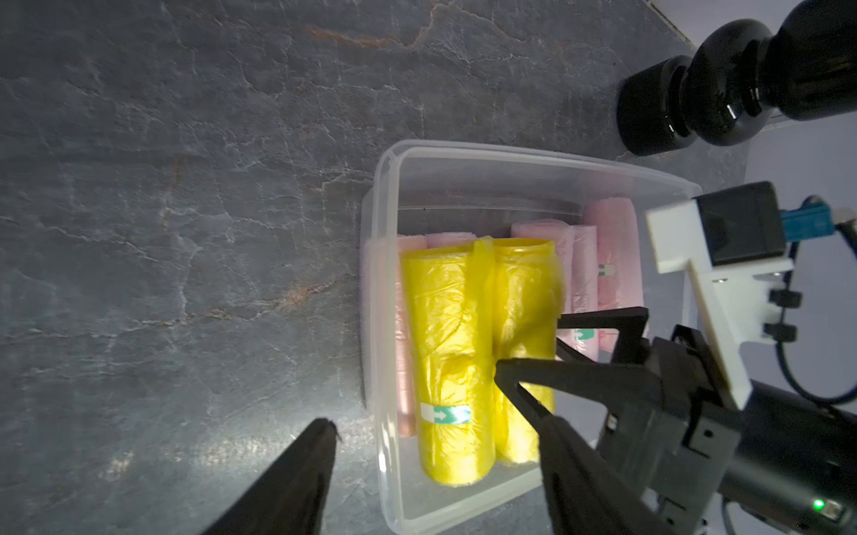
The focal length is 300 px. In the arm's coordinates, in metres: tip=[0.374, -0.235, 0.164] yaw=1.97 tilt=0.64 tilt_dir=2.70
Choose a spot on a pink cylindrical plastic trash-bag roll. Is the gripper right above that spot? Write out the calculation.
Pink cylindrical plastic trash-bag roll: at (611, 214)
Spot straight below the gripper: (336, 324)
Gap right in the picture ≈ 0.252 m
Gap up in the picture ≈ 0.081 m
Picture right, in the arm's axes = (cos(yaw), sin(yaw)) = (cos(1.97), sin(1.97)) = (-0.389, 0.921)
Picture up, in the arm's axes = (-sin(yaw), cos(yaw)) = (-0.921, -0.389)
Move = gap right × picture right + gap up × picture up = 0.252 × (-0.389, 0.921) + 0.081 × (-0.921, -0.389) = (-0.173, 0.201) m
Target = tip + move = (0.374, -0.235) + (-0.173, 0.201) = (0.201, -0.034) m
Distance to move = √((-0.173)² + 0.201²) = 0.265 m
Lined up (within 0.02 m)? 0.265 ≥ 0.02, so no
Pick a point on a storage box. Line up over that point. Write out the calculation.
Storage box: at (442, 195)
Spot straight below the gripper: (336, 324)
Gap right in the picture ≈ 0.088 m
Gap up in the picture ≈ 0.093 m
Picture right, in the arm's axes = (cos(yaw), sin(yaw)) = (cos(1.97), sin(1.97)) = (-0.389, 0.921)
Picture up, in the arm's axes = (-sin(yaw), cos(yaw)) = (-0.921, -0.389)
Move = gap right × picture right + gap up × picture up = 0.088 × (-0.389, 0.921) + 0.093 × (-0.921, -0.389) = (-0.120, 0.045) m
Target = tip + move = (0.374, -0.235) + (-0.120, 0.045) = (0.254, -0.190) m
Distance to move = √((-0.120)² + 0.045²) = 0.128 m
Lined up before the move (within 0.02 m)? 0.128 ≥ 0.02, so no
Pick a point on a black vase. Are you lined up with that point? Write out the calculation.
Black vase: at (712, 97)
Spot straight below the gripper: (336, 324)
Gap right in the picture ≈ 0.321 m
Gap up in the picture ≈ 0.182 m
Picture right, in the arm's axes = (cos(yaw), sin(yaw)) = (cos(1.97), sin(1.97)) = (-0.389, 0.921)
Picture up, in the arm's axes = (-sin(yaw), cos(yaw)) = (-0.921, -0.389)
Move = gap right × picture right + gap up × picture up = 0.321 × (-0.389, 0.921) + 0.182 × (-0.921, -0.389) = (-0.292, 0.225) m
Target = tip + move = (0.374, -0.235) + (-0.292, 0.225) = (0.082, -0.010) m
Distance to move = √((-0.292)² + 0.225²) = 0.369 m
Lined up (within 0.02 m)? 0.369 ≥ 0.02, so no
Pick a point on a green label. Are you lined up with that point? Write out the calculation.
Green label: at (438, 415)
Spot straight below the gripper: (336, 324)
Gap right in the picture ≈ 0.037 m
Gap up in the picture ≈ -0.033 m
Picture right, in the arm's axes = (cos(yaw), sin(yaw)) = (cos(1.97), sin(1.97)) = (-0.389, 0.921)
Picture up, in the arm's axes = (-sin(yaw), cos(yaw)) = (-0.921, -0.389)
Move = gap right × picture right + gap up × picture up = 0.037 × (-0.389, 0.921) + (-0.033) × (-0.921, -0.389) = (0.016, 0.047) m
Target = tip + move = (0.374, -0.235) + (0.016, 0.047) = (0.390, -0.188) m
Distance to move = √(0.016² + 0.047²) = 0.050 m
Lined up (within 0.02 m)? 0.050 ≥ 0.02, so no
